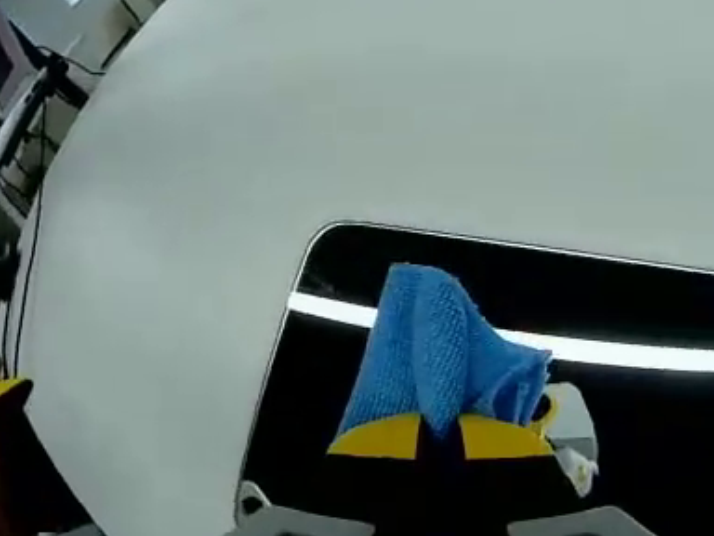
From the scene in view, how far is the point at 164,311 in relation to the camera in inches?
8.84

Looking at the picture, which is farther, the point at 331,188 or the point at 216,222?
the point at 216,222

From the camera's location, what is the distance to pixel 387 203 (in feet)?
0.603

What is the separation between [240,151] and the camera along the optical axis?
250mm

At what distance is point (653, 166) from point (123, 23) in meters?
4.558

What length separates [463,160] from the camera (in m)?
0.176

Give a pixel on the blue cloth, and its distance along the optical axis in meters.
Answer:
(434, 347), 0.111 meters

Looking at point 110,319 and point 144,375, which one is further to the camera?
point 110,319

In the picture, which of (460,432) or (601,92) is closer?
(460,432)

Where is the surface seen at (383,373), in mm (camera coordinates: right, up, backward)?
(8, -32, -115)

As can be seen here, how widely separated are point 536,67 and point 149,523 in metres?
0.352

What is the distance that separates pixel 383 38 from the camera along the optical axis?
0.789ft

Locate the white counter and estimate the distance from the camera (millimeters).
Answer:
(452, 67), 204 millimeters

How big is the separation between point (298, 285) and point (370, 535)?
133 millimetres

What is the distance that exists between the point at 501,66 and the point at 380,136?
0.269ft

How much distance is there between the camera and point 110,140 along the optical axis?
37.7 centimetres

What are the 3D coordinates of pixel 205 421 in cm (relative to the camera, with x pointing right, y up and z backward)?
(-8.1, -8.0, -18.4)

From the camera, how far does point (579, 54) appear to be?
0.173 metres

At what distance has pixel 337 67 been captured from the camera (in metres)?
0.246
